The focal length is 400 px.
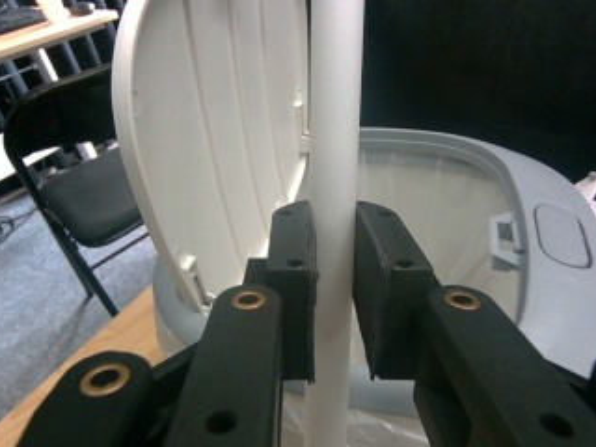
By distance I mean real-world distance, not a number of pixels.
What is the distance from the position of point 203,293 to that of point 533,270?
0.445 feet

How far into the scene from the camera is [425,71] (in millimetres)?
1233

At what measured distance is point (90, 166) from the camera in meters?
1.14

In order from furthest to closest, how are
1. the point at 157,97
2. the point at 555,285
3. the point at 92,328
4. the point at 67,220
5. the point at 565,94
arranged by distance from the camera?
the point at 92,328, the point at 565,94, the point at 67,220, the point at 555,285, the point at 157,97

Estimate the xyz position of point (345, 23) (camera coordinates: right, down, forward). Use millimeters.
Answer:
(11, -45, 90)

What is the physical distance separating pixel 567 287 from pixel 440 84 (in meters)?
1.21

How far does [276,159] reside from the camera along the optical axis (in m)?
0.24

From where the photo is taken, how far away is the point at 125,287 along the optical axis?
4.395 ft

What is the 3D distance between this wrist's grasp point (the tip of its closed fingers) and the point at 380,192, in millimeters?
190

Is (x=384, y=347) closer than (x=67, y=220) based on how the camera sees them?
Yes

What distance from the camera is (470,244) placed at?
0.28 meters

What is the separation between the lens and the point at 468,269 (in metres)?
0.28

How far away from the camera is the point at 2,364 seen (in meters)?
1.18

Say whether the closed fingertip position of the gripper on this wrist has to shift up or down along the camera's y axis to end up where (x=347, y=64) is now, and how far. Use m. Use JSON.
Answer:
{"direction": "up", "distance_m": 0.043}

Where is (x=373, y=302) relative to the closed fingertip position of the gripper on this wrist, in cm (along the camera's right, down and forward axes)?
(0.7, 1.0, -2.8)

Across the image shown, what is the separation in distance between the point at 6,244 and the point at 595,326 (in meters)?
1.96

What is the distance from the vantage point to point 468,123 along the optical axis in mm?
1253

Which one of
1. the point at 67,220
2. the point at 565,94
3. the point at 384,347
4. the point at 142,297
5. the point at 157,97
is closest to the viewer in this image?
the point at 384,347

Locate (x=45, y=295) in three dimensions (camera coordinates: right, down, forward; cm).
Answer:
(-87.3, 24.8, 137.3)

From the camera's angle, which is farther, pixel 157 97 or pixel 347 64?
pixel 157 97

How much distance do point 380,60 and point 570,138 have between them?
596 millimetres

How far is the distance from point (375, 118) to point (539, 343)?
4.425 feet

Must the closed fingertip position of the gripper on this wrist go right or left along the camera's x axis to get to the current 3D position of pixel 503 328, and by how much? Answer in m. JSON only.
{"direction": "right", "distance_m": 0.024}

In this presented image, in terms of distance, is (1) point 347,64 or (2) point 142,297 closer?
(1) point 347,64

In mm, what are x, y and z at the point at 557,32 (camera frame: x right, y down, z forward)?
(654, -481, 1014)

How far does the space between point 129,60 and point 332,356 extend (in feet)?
0.31

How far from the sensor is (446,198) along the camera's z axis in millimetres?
279
